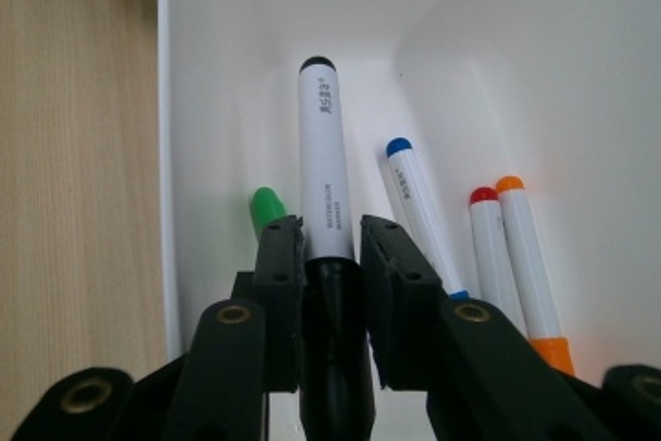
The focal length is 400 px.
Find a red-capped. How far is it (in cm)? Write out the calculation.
Pixel: (489, 245)
Edges: (479, 266), (509, 260)
Size in the image = √((509 - 479)² + (266 - 260)²) = 31 px
True size ≈ 1.5 cm
Depth = focal length · true size / size in the image = 400 · 1.5 / 31 = 19.4 cm
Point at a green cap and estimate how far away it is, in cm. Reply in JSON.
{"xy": [265, 206], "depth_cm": 20.7}
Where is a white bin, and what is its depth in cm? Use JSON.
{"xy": [571, 83], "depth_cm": 19.8}
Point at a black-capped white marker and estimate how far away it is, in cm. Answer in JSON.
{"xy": [325, 175], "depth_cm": 11.8}
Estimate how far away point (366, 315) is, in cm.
8.9
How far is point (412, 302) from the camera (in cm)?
7.1
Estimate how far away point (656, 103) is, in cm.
16.0
